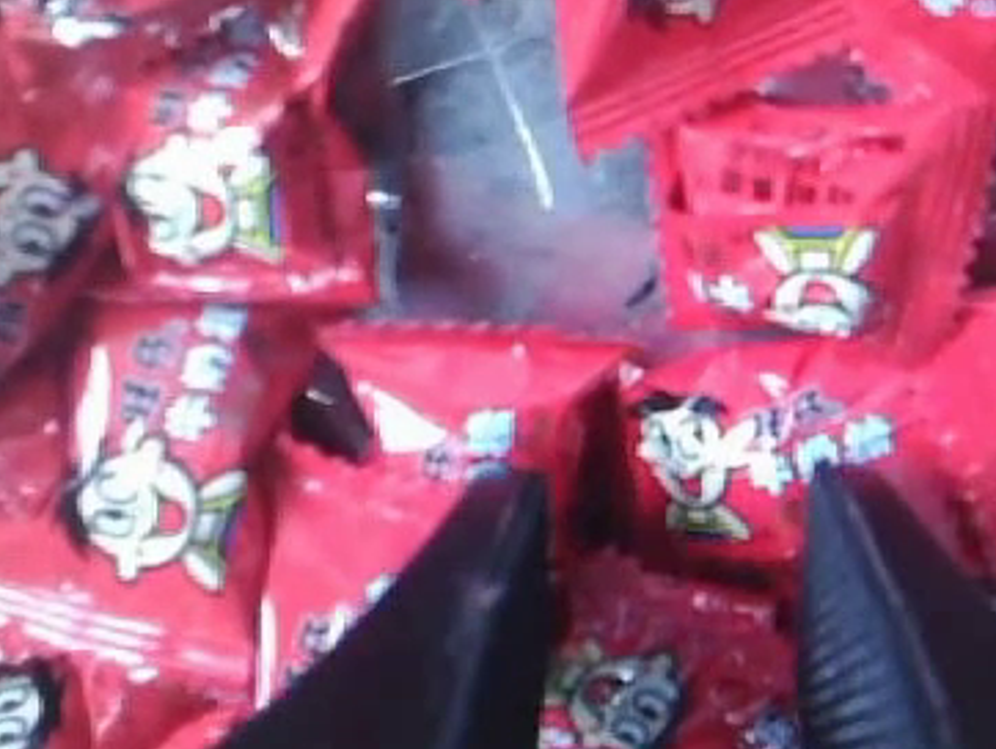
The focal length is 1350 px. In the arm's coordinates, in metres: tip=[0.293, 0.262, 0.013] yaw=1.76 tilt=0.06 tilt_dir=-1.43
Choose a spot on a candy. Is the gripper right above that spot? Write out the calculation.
Candy: at (727, 452)
Where the gripper would land: (686, 481)
Error right in the picture ≈ 0.004 m
Error up in the picture ≈ 0.003 m
Picture right, in the arm's axes = (cos(yaw), sin(yaw)) = (cos(1.76), sin(1.76)) = (-0.188, 0.982)
Picture up, in the arm's axes = (-sin(yaw), cos(yaw)) = (-0.982, -0.188)
Move = error right · picture right + error up · picture up = 0.004 · (-0.188, 0.982) + 0.003 · (-0.982, -0.188) = (-0.004, 0.003) m
New position = tip + move = (0.293, 0.262) + (-0.004, 0.003) = (0.289, 0.265) m
Length of the move = √((-0.004)² + 0.003²) = 0.005 m
Lined up (within 0.02 m)? 0.005 < 0.02, so yes
